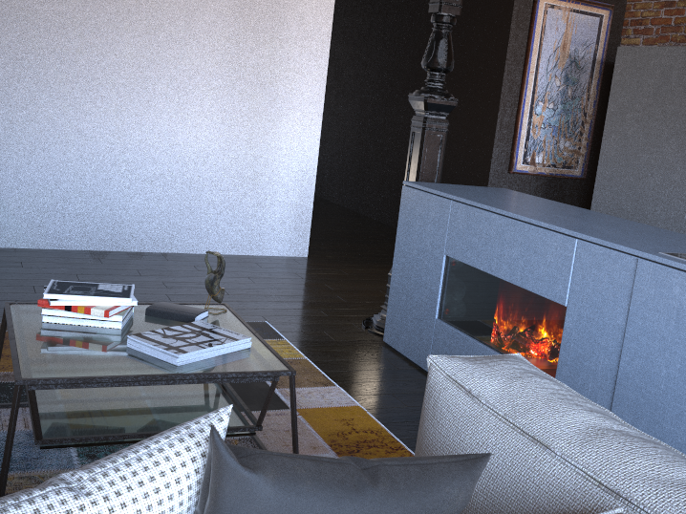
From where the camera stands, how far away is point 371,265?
6359mm

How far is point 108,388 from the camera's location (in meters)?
2.78

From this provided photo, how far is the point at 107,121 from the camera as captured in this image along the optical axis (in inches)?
222

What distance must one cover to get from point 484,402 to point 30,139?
14.7 ft

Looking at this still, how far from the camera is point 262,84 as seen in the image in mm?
5973

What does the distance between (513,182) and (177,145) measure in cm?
279

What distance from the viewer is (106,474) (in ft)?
3.53

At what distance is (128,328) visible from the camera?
8.97 feet

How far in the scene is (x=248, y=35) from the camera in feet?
19.2

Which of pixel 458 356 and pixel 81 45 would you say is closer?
pixel 458 356

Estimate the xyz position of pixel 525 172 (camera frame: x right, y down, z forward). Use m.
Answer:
(1.51, -0.70, 6.94)

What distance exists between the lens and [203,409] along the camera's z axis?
8.81 ft

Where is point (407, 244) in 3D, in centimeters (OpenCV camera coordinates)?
(31, -6, 412)

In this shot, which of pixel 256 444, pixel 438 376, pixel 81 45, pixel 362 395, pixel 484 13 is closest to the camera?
pixel 438 376

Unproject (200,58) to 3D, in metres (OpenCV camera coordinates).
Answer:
(-0.96, -1.34, 5.77)

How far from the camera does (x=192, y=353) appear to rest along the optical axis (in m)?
2.47

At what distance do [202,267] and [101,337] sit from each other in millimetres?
3043

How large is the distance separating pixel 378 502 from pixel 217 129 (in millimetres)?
5002

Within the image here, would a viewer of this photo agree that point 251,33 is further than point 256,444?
Yes

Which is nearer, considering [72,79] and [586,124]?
[72,79]

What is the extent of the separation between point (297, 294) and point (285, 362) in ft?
8.60

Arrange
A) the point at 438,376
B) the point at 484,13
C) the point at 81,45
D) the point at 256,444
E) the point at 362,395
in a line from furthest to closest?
the point at 484,13
the point at 81,45
the point at 362,395
the point at 256,444
the point at 438,376

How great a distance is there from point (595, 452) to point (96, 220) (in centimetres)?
477
